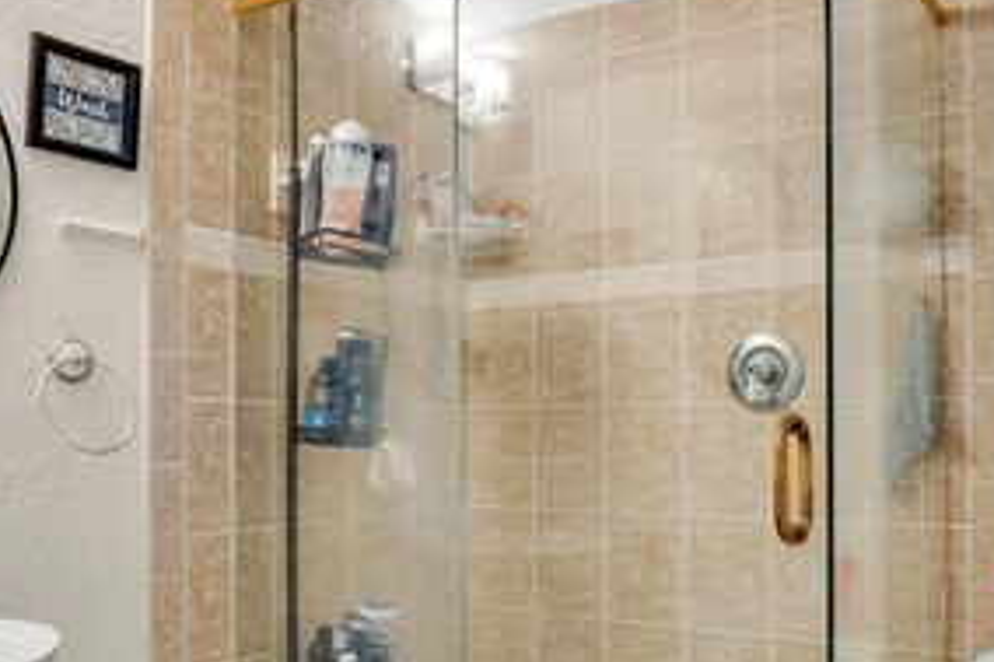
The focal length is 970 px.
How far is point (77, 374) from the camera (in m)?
1.707
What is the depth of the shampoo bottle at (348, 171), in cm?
200.0
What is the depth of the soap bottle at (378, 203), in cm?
200.6
